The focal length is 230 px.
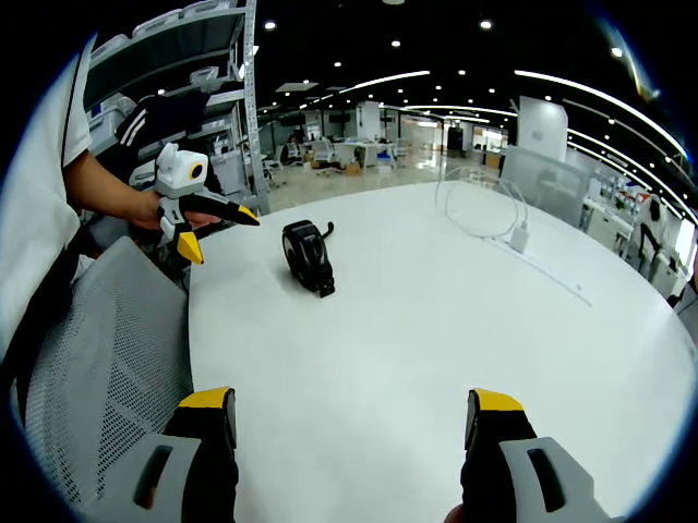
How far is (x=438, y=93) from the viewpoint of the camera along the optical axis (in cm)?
410.8

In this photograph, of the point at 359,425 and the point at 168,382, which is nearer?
the point at 359,425

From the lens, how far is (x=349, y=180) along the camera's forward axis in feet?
12.711

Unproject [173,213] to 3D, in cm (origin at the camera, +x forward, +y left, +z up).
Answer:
(23.6, 24.1, 8.7)

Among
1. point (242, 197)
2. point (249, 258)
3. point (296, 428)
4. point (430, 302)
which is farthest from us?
point (242, 197)

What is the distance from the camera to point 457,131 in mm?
4475

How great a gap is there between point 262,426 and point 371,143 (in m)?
5.179

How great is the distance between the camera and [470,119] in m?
4.313

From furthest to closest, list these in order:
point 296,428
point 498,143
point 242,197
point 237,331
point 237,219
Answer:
point 498,143 > point 242,197 > point 237,219 > point 237,331 > point 296,428

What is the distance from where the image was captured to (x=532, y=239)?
1.456ft

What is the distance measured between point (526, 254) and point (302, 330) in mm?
456

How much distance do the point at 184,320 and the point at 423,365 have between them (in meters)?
0.346

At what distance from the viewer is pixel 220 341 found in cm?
24.4

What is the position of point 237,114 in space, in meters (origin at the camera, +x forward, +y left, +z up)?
(1.061, 0.726, 1.031)

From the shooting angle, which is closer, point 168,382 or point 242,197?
point 168,382

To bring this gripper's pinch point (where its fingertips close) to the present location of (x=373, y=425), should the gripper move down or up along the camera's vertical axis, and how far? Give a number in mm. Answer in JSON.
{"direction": "down", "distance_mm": 64}

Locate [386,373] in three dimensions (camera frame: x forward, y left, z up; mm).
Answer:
(211, -34, -94)

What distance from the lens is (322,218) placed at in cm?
53.3

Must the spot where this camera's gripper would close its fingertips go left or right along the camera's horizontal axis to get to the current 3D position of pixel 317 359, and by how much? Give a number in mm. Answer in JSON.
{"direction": "left", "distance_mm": 39}

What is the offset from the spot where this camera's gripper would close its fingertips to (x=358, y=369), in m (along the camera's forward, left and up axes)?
(0.090, -0.002, -0.030)

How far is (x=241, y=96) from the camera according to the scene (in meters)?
0.672

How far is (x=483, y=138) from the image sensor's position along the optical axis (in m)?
4.376

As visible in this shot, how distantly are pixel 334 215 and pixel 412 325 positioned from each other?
0.375m

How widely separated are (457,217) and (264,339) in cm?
51.7

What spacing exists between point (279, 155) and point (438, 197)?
4745mm

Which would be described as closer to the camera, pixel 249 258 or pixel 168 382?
pixel 168 382

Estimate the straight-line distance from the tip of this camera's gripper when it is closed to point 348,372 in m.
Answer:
0.094
